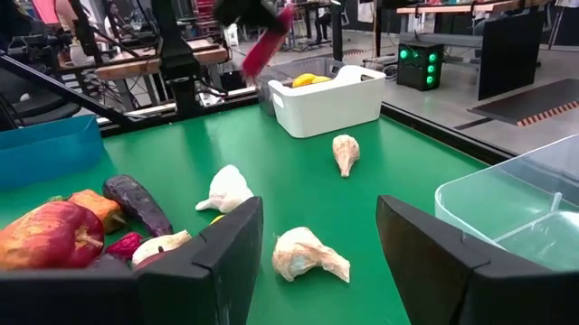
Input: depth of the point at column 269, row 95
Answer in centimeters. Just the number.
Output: 62.9
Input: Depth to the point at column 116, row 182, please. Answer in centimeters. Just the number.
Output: 36.7
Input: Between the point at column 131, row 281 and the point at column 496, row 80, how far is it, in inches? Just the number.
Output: 137.6
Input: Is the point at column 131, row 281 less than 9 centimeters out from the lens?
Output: Yes.
